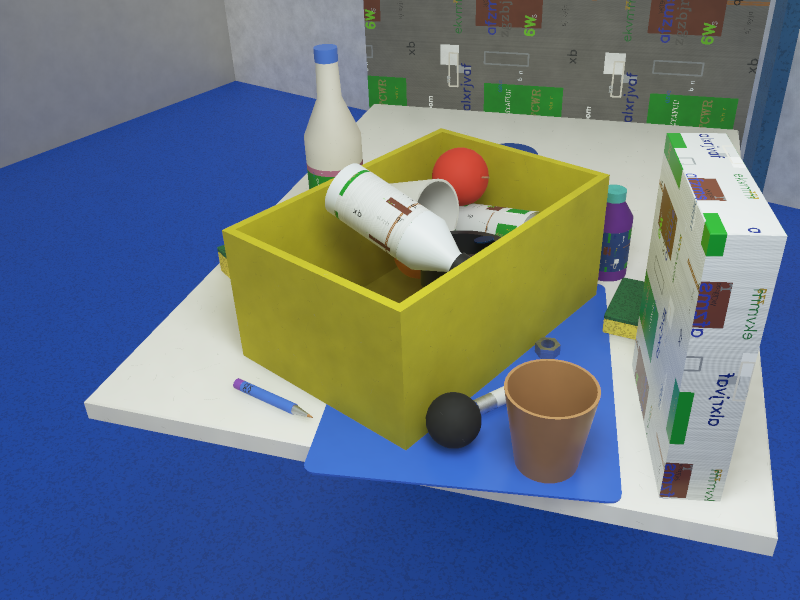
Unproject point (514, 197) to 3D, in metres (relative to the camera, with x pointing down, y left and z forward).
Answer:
(-0.136, -0.151, 1.074)

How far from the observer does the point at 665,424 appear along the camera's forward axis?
29.51 inches

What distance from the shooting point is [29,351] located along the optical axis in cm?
250.9

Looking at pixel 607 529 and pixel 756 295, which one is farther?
pixel 607 529

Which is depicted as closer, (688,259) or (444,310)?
(688,259)

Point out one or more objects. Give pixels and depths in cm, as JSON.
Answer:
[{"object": "box", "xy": [702, 311], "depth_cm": 65.2}, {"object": "cup", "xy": [545, 436], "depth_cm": 74.1}]

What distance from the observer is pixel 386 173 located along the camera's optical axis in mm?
1050

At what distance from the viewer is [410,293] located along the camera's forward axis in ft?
3.54

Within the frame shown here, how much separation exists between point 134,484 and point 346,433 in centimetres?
134.3

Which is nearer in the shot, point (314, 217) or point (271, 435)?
point (271, 435)

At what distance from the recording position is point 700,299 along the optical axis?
64.7cm

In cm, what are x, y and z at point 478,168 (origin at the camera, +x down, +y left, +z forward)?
(-16.5, -9.8, 101.9)

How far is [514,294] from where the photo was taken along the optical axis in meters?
0.89

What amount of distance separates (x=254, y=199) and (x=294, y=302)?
260.2cm

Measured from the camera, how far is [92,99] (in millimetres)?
4022

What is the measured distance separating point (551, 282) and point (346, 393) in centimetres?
27.9

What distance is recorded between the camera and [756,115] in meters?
2.46

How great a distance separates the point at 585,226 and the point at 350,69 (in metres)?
3.42
